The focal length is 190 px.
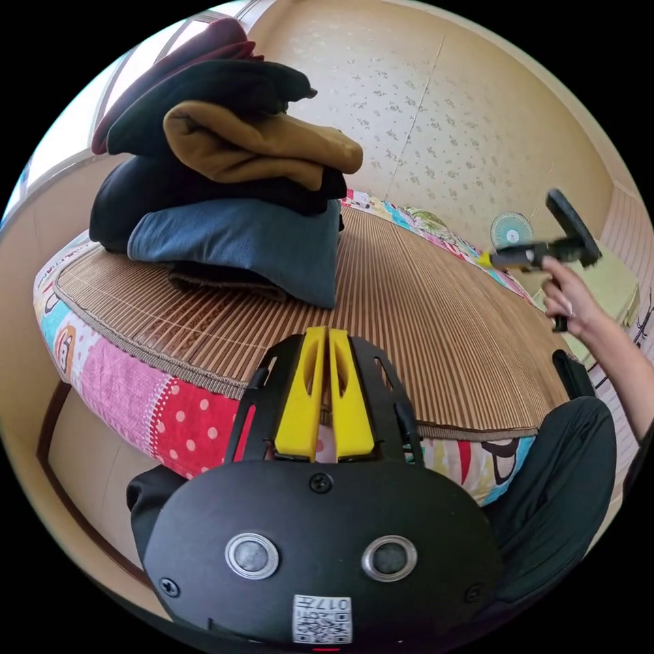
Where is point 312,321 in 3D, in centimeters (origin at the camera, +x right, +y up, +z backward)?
(-2.5, 1.7, -26.2)

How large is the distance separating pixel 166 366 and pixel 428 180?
216.0 centimetres

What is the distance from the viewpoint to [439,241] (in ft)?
3.635

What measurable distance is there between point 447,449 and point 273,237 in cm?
34.1

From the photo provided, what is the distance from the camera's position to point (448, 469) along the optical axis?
0.170m

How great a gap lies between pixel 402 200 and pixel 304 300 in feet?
6.235

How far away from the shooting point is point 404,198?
4.892ft

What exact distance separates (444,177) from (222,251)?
2.085 meters

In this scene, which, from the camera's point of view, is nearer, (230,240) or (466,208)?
(230,240)

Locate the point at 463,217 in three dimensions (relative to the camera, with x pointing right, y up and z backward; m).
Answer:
(1.335, 1.168, -1.431)

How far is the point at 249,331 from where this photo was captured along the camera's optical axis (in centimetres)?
22.4

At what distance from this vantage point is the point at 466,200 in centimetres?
130.7

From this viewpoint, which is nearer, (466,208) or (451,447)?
(451,447)

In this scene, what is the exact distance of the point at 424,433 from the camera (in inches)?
7.53

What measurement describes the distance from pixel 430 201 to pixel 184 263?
6.753 ft

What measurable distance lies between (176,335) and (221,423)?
125 mm

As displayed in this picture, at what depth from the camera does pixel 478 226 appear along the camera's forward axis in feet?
4.688

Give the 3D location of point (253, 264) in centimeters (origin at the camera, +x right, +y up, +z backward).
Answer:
(-8.7, 7.8, -19.8)

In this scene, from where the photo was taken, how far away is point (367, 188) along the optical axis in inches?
59.48

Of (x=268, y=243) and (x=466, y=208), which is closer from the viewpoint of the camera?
(x=268, y=243)

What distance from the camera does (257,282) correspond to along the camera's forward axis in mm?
236
